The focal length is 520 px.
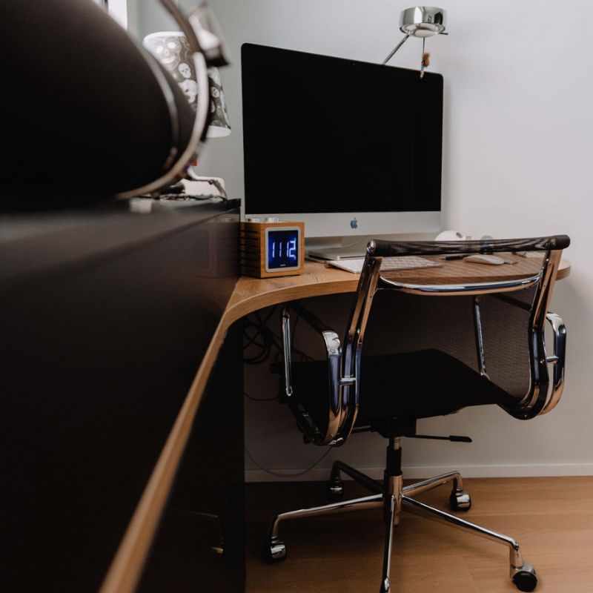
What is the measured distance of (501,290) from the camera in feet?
3.54

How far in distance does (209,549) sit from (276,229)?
3.08 ft

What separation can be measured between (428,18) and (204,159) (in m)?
0.82

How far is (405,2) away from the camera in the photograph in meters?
1.73

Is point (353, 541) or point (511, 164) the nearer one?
point (353, 541)

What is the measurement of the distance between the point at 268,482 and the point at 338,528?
37 cm

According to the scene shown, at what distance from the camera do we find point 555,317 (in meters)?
1.25

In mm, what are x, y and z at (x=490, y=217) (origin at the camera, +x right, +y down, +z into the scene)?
(692, -282, 1852)

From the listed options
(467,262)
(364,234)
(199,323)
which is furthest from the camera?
(364,234)

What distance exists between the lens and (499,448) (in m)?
1.95

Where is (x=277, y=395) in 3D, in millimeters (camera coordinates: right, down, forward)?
(-68, 354, 1855)

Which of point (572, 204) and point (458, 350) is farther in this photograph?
point (572, 204)

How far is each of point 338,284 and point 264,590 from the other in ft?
2.70

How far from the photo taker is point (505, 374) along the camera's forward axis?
1.30 m

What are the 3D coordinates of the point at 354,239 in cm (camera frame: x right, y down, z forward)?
(21, -21, 188)

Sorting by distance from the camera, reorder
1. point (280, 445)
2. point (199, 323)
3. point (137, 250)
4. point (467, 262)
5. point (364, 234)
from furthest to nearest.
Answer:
point (280, 445), point (364, 234), point (467, 262), point (199, 323), point (137, 250)

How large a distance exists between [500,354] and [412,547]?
2.11ft

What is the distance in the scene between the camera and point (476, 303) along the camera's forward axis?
126 cm

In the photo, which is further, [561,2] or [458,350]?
[561,2]

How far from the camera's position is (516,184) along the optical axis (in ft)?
6.01

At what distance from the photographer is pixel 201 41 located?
9.8 inches

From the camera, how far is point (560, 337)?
1214mm

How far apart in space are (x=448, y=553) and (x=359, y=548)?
25cm
